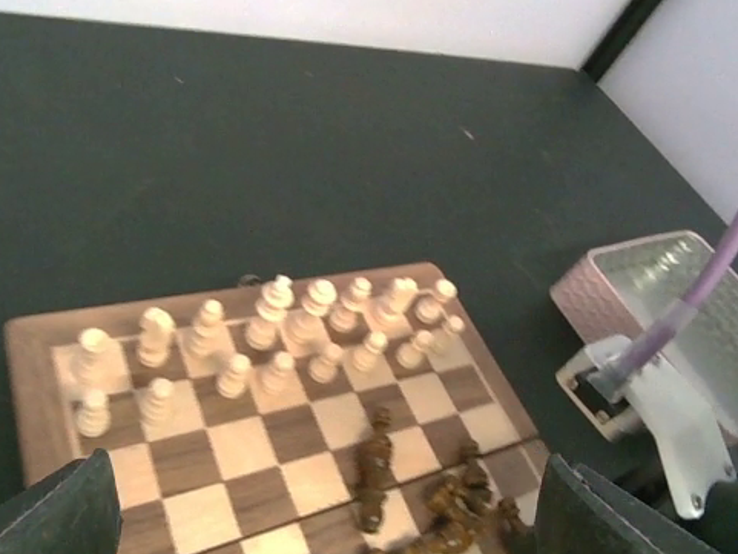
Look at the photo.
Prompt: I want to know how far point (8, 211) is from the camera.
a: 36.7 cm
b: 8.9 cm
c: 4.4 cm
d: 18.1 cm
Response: a

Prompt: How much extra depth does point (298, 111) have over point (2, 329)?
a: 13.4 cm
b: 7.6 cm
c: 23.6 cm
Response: c

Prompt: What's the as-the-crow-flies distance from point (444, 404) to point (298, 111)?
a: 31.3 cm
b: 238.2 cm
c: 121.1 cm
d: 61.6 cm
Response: a

